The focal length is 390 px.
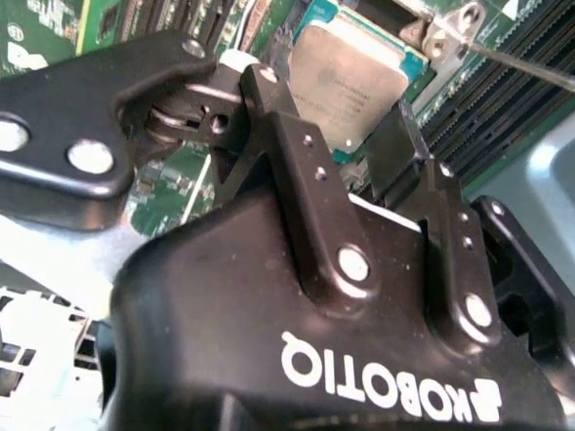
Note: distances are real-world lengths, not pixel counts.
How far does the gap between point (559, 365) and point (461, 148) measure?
0.107 m

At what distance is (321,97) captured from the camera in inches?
5.29

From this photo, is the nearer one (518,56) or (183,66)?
(183,66)

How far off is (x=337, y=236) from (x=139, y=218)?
0.567 ft

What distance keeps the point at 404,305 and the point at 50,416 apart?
22.6cm

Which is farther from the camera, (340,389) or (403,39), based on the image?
(403,39)

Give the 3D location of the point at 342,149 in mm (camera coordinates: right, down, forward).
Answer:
(21, -26, 151)

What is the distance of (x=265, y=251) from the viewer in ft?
0.209

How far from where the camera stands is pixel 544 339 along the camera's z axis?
0.268 feet

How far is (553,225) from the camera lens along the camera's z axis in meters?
0.145

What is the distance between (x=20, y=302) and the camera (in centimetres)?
23.9

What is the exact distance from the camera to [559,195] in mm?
150

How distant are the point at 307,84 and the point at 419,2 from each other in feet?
0.147

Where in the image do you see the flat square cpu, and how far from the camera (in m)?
(359, 67), 0.125 m

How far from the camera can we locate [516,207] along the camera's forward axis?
0.162 meters

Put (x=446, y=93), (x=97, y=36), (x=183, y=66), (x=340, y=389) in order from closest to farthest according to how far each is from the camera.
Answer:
(x=340, y=389) → (x=183, y=66) → (x=97, y=36) → (x=446, y=93)

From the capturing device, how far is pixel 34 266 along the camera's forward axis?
0.062 metres

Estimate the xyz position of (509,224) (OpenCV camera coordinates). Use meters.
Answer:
(0.058, 0.002, 0.100)
